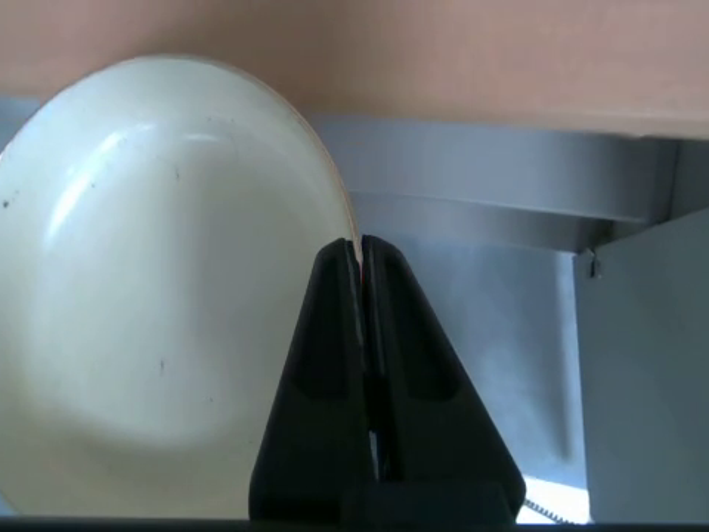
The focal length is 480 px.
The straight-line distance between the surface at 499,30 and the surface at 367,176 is 38.8 centimetres.
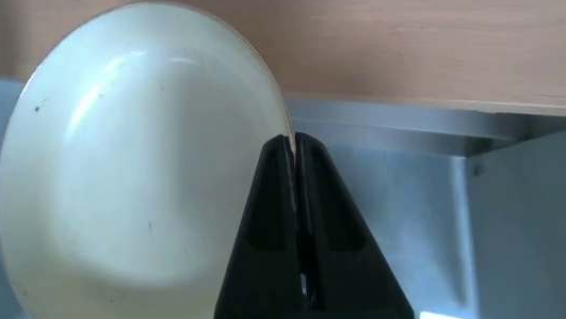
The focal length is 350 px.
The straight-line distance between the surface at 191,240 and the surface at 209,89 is 7.2 centimetres.
